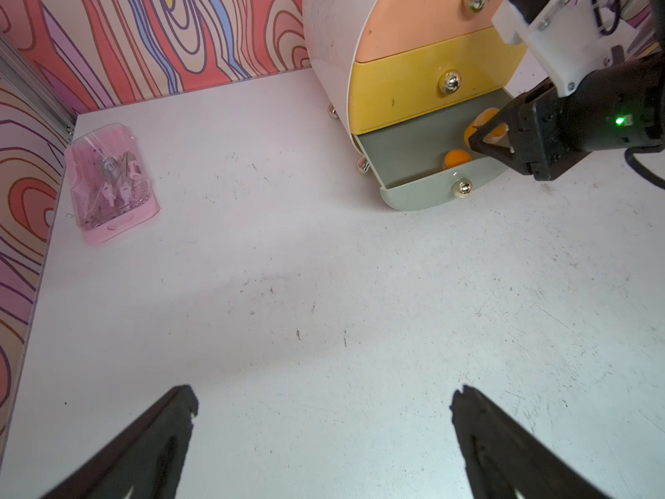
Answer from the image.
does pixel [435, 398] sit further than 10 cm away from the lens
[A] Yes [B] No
A
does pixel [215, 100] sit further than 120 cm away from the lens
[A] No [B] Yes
A
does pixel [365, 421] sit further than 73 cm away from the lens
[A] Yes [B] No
B
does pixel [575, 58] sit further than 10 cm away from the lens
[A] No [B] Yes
B
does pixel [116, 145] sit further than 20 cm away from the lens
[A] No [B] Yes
B
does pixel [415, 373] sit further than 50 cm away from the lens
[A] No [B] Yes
A
